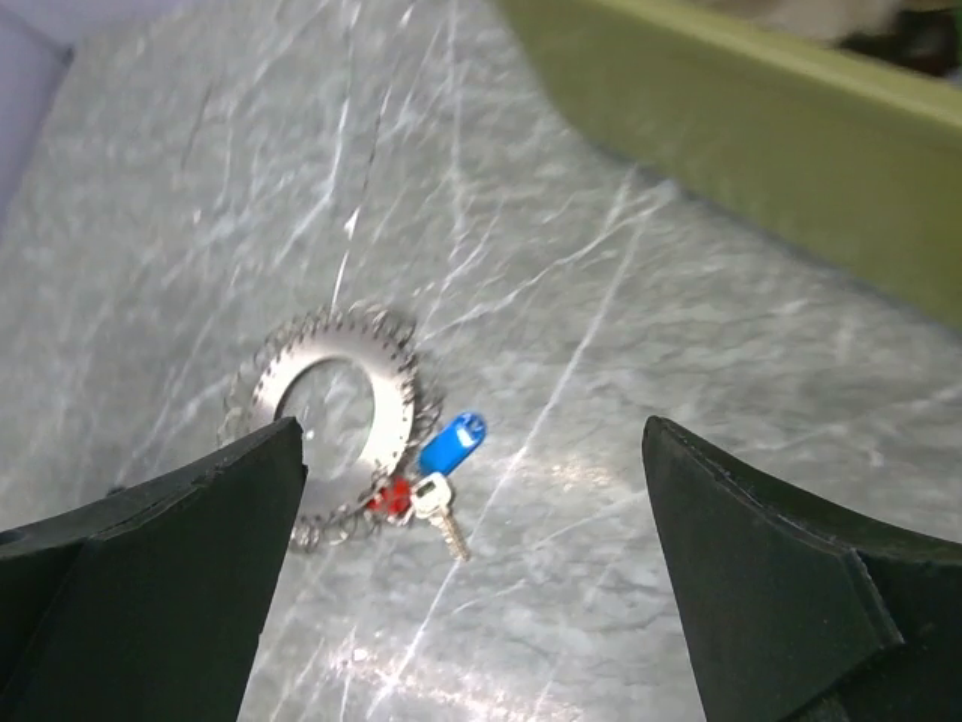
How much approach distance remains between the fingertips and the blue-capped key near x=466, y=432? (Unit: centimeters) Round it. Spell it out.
eleven centimetres
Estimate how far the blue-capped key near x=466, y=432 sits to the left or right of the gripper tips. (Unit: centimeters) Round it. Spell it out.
one centimetre to the left
